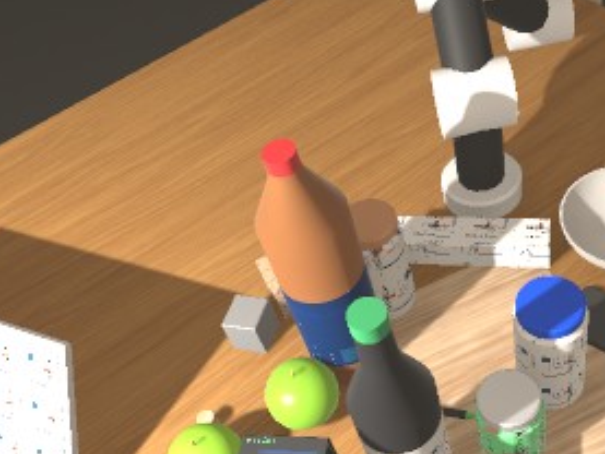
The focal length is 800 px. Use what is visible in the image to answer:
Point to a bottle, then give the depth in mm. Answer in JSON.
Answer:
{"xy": [313, 256], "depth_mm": 726}

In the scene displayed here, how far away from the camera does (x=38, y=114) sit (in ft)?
8.918

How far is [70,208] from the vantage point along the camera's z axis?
1192mm

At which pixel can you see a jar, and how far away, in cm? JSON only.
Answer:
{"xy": [385, 254], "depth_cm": 84.4}

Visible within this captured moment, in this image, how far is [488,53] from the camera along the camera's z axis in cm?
89.5

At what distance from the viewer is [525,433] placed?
710 millimetres

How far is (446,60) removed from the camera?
90.3cm

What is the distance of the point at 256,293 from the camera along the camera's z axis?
1008 millimetres

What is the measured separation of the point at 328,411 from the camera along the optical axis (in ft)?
2.721

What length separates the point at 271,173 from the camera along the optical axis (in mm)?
695
